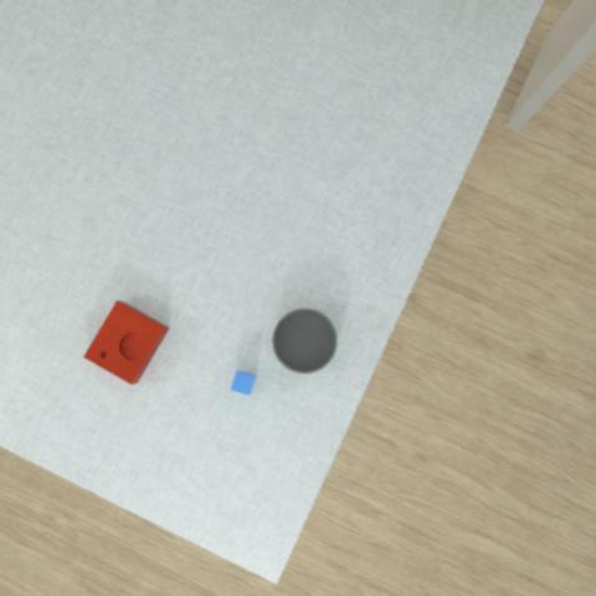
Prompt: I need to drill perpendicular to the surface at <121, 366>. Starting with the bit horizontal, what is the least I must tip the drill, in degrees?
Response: 90

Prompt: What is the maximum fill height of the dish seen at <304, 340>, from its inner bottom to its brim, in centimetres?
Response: 2.9

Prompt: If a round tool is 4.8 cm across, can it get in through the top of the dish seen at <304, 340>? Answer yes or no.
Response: yes

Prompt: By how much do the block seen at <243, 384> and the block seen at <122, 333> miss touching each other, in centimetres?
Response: 12.4

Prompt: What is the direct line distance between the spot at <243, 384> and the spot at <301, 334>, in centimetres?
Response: 11.1

